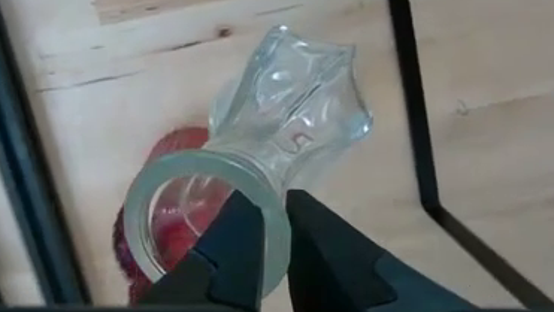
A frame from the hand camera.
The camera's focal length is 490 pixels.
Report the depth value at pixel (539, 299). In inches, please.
about 12.9 in
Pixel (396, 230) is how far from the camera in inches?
about 11.9 in
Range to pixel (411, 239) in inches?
about 12.1 in
